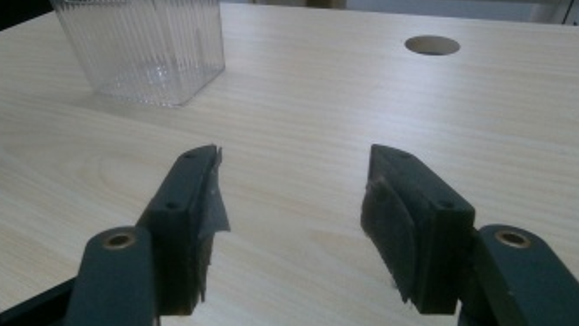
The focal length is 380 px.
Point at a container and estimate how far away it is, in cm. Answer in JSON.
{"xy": [144, 23], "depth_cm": 26.5}
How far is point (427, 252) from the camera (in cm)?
7.2
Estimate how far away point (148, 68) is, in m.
0.29
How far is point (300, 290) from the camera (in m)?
0.17
